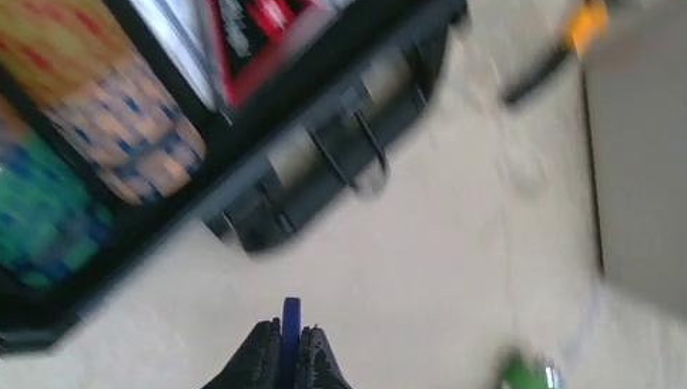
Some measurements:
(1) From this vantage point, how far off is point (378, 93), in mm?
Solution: 309 mm
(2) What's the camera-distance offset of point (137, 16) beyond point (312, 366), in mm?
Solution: 113 mm
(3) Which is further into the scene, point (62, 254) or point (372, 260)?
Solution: point (372, 260)
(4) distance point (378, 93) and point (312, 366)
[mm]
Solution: 216 mm
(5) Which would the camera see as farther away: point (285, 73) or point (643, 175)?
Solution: point (643, 175)
